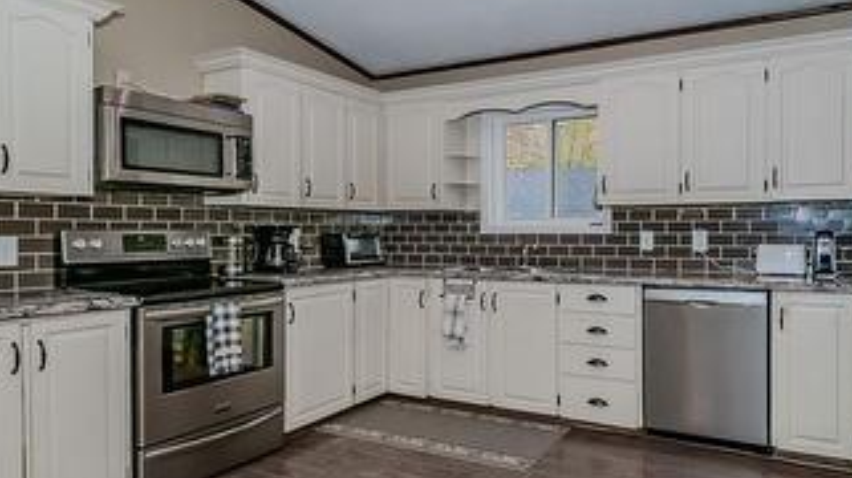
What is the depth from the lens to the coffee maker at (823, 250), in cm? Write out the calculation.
Opposite edges: (825, 229), (824, 278)
Actual span across the line of sight ≈ 27.9 cm
Apparent span = sqrt((825 - 824)^2 + (278 - 229)^2) = 49 px
Focal length ≈ 640 px
Depth = focal length * actual span / apparent span = 640 * 27.9 / 49 = 364.4 cm
